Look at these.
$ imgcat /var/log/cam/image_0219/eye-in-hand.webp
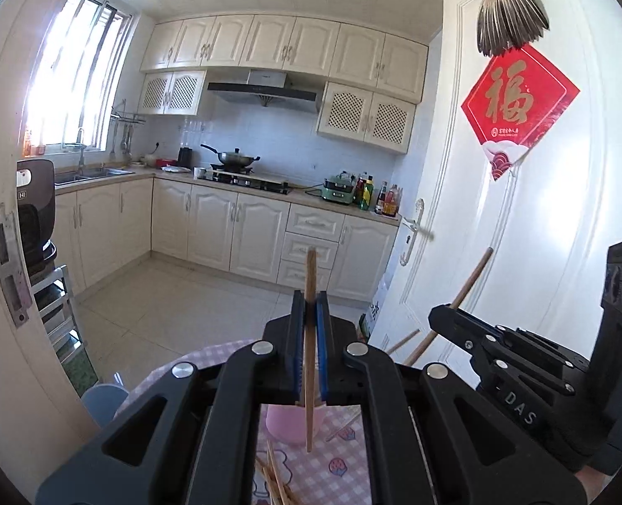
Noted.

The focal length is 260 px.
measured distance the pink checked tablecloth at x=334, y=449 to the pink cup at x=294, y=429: 0.08 m
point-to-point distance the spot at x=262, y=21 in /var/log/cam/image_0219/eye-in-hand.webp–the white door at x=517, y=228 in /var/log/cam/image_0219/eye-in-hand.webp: 2.27 m
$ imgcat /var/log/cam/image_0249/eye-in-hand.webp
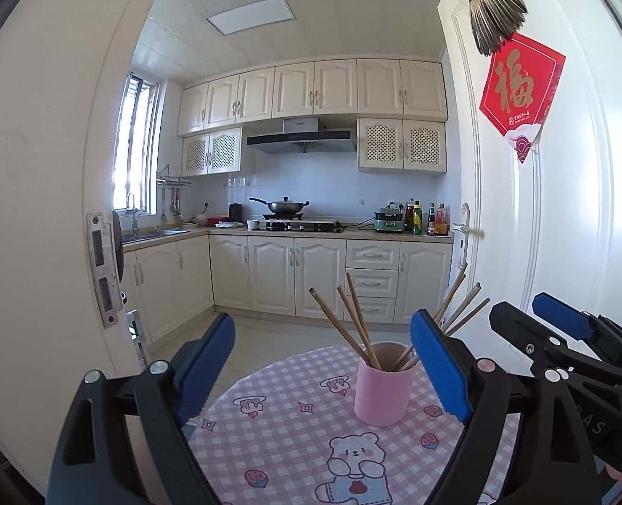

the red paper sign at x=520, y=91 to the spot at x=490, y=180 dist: 0.32 m
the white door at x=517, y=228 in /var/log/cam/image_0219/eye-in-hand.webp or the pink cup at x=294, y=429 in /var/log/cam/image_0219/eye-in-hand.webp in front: The pink cup
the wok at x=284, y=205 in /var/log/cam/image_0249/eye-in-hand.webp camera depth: 2.20 m
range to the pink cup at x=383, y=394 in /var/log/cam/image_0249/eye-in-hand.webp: 0.29 m
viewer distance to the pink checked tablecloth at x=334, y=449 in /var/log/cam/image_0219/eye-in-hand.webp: 0.30 m
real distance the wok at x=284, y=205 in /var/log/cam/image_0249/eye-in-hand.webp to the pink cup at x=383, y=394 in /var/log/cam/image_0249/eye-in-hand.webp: 2.03 m
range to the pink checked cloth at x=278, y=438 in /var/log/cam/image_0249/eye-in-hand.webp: 0.29 m
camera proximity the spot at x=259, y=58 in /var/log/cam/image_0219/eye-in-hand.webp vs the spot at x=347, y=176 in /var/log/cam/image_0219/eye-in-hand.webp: The spot at x=259, y=58 in /var/log/cam/image_0219/eye-in-hand.webp
